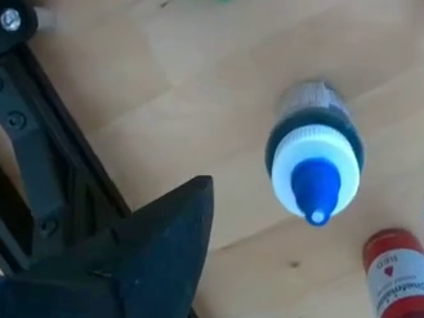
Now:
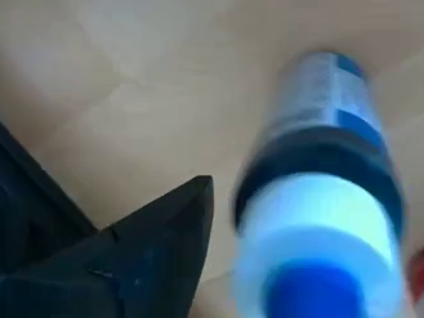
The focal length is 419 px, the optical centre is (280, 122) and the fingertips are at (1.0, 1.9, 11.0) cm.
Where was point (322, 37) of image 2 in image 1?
[313, 72]
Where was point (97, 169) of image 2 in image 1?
[136, 154]
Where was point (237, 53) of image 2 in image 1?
[254, 77]
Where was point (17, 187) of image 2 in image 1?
[78, 159]
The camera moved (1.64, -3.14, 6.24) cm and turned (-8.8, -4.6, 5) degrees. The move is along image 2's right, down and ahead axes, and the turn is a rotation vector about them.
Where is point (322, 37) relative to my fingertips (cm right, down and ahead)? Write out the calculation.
Same point in image 1: (313, 72)
Lens distortion: small
With the camera's turn undone = (313, 72) rotated by (8.8, 4.6, -5) degrees = (341, 0)
Disparity in y = 0 - 37 = -37 px
Pixels from centre = 0 - 122 = -122 px
Depth = (focal length · move down - pixels from centre · move ahead) / disparity = (419 · (-3.14) - (-122) · 6.24) / (-37) = (-1315.66 - (-761.28)) / (-37) = -554.38 / (-37) = 15.0 cm
Right of the camera = (x - centre x) · depth / focal length = (322 - 280) · 15.0 / 419 = 1.5 cm
Down from the camera = (y - centre y) · depth / focal length = (37 - 122) · 15.0 / 419 = -3.0 cm
From the fingertips = (right, down, depth) - fingertips = (1.5, -3.0, 15.0) - (1.0, 1.9, 11.0) = (0.5, -4.9, 4.0) cm
If I closed now, would that point be between the fingertips? no
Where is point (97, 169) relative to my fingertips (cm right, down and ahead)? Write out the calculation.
Same point in image 1: (136, 154)
Lens distortion: small
With the camera's turn undone = (136, 154) rotated by (8.8, 4.6, -5) degrees = (173, 100)
Disparity in x = 173 - 97 = 76 px
Pixels from centre = 173 - 280 = -107 px
Depth = (focal length · move right - pixels from centre · move ahead) / disparity = (419 · 1.64 - (-107) · 6.24) / 76 = (687.16 - (-667.68)) / 76 = 1354.84 / 76 = 17.8 cm
Right of the camera = (x - centre x) · depth / focal length = (97 - 280) · 17.8 / 419 = -7.8 cm
Down from the camera = (y - centre y) · depth / focal length = (169 - 122) · 17.8 / 419 = 2.0 cm
From the fingertips = (right, down, depth) - fingertips = (-7.8, 2.0, 17.8) - (1.0, 1.9, 11.0) = (-8.8, 0.1, 6.8) cm
If I closed now, would that point be between the fingertips? no
